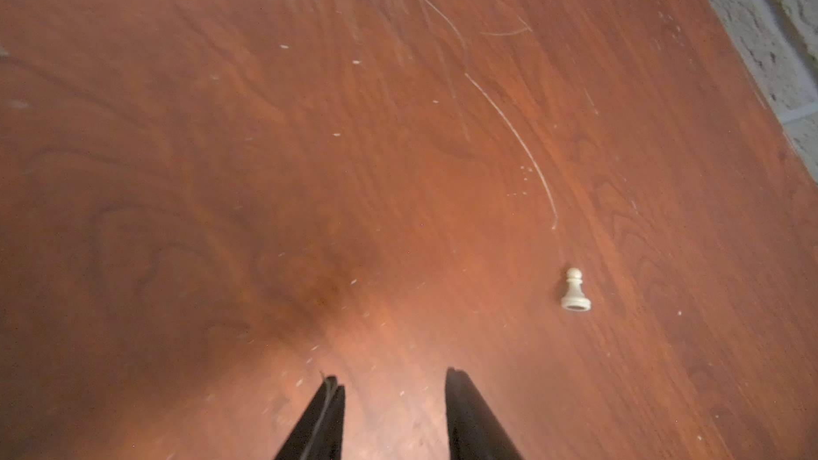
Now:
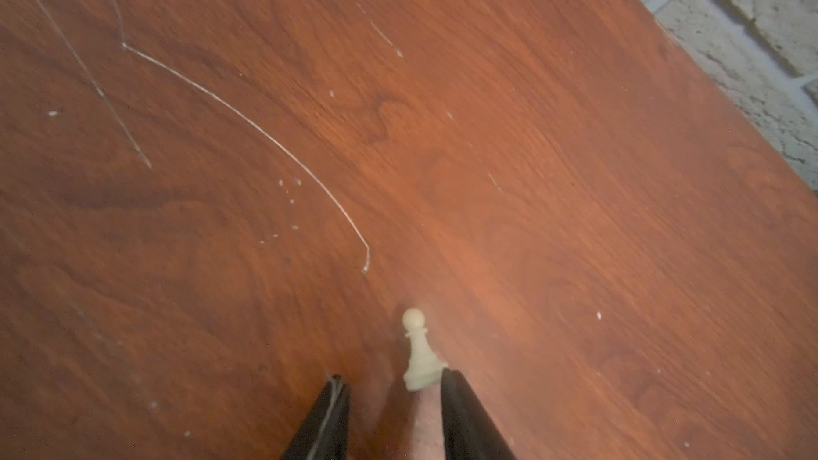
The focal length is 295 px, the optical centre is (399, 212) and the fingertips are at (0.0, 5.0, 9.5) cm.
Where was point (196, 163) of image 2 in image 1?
[487, 144]
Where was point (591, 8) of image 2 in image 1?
[732, 111]
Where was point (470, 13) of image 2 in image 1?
[645, 96]
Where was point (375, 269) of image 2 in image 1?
[558, 230]
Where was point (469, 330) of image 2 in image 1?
[600, 284]
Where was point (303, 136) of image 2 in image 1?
[537, 146]
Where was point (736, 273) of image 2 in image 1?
[792, 333]
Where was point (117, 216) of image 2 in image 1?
[452, 159]
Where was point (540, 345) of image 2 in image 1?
[638, 311]
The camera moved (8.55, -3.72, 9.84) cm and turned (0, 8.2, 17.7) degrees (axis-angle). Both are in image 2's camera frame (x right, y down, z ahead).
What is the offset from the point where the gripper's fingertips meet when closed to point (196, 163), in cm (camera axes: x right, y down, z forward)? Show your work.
Same point in image 1: (487, 144)
Lens distortion: small
Corrected for the turn = (487, 144) rotated by (0, -8.2, -17.7) degrees = (419, 129)
Shift in x = 419 − 196 = 223 px
Pixels from centre = 419 − 399 = 20 px
Depth = (focal length × move right − pixels from centre × move ahead) ÷ shift = (295 × 8.55 − 20 × 9.84) ÷ 223 = (2522.25 − 196.8) ÷ 223 = 2325.45 ÷ 223 = 10.4 cm
Right of the camera = (x − centre x) × depth ÷ focal length = (196 − 399) × 10.4 ÷ 295 = -7.2 cm
Down from the camera = (y − centre y) × depth ÷ focal length = (163 − 212) × 10.4 ÷ 295 = -1.7 cm
Offset = (right, down, depth) − fingertips = (-7.2, -1.7, 10.4) − (0.0, 5.0, 9.5) = (-7.2, -6.7, 0.9) cm
If I closed now, would that point be between the fingertips? no
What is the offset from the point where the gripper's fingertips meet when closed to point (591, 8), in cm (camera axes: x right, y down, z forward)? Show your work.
Same point in image 1: (732, 111)
Lens distortion: small, but non-square pixels can throw off triangulation
Depth ≈ 19.0 cm
Right of the camera ≈ 12.4 cm
Down from the camera ≈ -12.4 cm
Offset = (right, down, depth) − fingertips = (12.4, -12.4, 19.0) − (0.0, 5.0, 9.5) = (12.4, -17.4, 9.5) cm
If I closed now, would that point be between the fingertips? no
